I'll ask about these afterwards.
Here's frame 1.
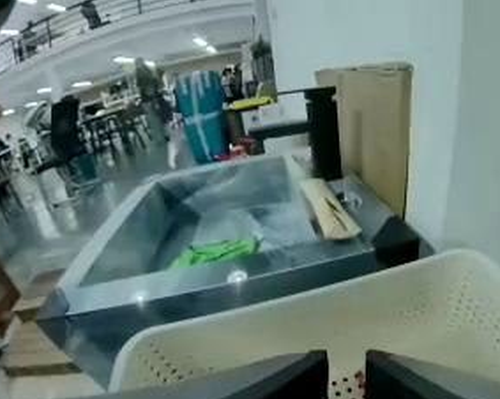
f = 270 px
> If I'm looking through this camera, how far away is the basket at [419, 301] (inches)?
8.8 inches
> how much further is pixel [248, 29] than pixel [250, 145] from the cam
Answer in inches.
169.9 inches
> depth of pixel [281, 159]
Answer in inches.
27.6 inches
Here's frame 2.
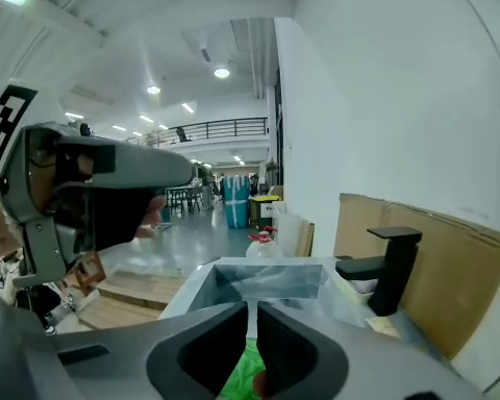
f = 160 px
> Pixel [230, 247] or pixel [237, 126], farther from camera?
pixel [237, 126]
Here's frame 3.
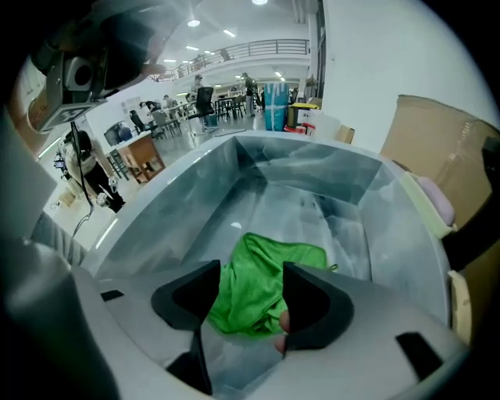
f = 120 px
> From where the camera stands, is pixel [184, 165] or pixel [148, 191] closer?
pixel [148, 191]
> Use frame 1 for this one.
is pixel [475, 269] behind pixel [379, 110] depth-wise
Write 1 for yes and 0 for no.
0
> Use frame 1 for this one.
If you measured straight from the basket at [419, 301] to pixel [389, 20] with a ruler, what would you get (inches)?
16.3 inches
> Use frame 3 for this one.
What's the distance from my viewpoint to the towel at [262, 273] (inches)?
6.0 inches
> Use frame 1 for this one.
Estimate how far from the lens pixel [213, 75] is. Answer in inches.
105.0 inches
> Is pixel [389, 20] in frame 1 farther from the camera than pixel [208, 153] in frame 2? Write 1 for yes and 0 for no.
0
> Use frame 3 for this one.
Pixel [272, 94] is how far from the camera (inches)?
61.0 inches
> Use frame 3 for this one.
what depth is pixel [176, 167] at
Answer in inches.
6.3 inches
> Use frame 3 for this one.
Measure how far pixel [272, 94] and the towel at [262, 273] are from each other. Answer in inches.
95.0 inches
